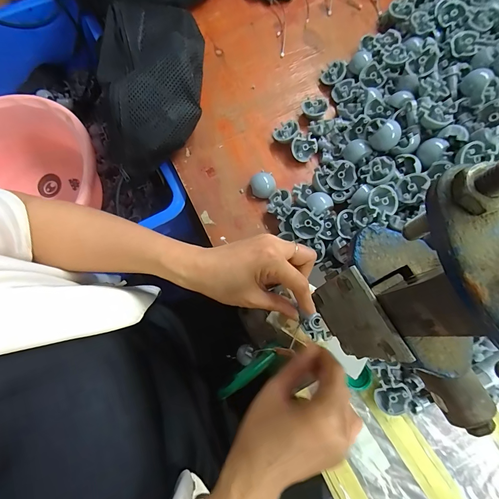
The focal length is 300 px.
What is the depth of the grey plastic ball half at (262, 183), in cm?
40.8
